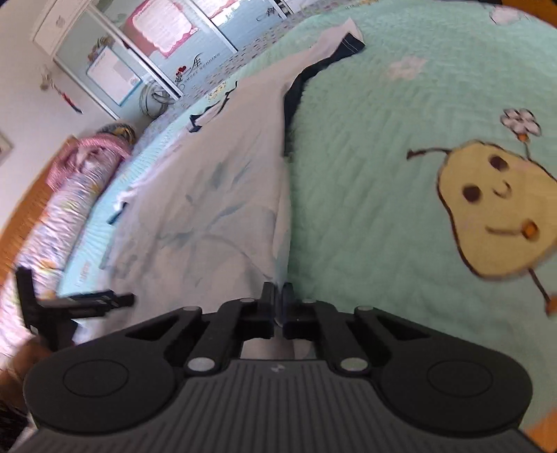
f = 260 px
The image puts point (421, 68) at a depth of 224 millimeters.
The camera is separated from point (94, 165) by 1235 millimeters.
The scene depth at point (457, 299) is 105 millimeters.
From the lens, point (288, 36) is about 690 millimeters away.
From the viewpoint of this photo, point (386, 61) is 274 millimeters away.
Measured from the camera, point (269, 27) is 1855 millimeters away.
